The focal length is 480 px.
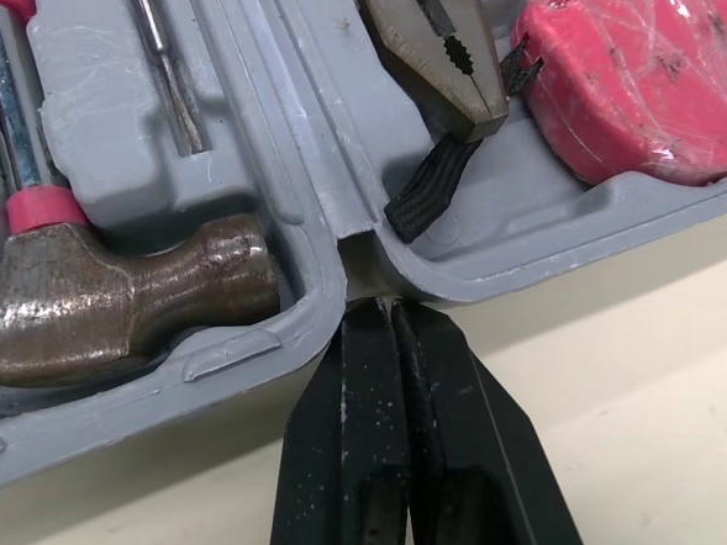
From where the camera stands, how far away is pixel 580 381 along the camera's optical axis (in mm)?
106

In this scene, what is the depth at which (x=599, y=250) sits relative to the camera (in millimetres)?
92

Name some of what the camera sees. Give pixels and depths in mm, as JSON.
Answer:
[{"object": "pink tape measure", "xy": [643, 69], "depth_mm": 105}, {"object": "hammer", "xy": [93, 291], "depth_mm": 79}]

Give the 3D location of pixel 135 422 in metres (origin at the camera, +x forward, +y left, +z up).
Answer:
(0.072, 0.035, -0.023)

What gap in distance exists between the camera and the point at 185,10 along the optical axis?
0.323ft

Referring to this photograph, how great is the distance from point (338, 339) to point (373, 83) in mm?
54

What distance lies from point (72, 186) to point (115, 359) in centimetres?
3.4

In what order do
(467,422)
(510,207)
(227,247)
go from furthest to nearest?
(510,207), (227,247), (467,422)

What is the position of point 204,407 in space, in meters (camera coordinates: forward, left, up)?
(0.074, 0.025, -0.021)

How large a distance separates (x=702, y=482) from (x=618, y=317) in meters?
0.038

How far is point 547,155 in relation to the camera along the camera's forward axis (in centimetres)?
11.3

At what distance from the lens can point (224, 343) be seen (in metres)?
0.076

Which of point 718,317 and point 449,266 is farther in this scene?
point 718,317

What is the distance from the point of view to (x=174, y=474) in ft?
0.290

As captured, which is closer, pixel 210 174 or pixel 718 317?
pixel 210 174

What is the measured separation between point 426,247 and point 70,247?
0.215ft

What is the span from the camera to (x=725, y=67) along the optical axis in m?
0.109

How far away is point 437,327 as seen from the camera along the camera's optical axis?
0.273 feet
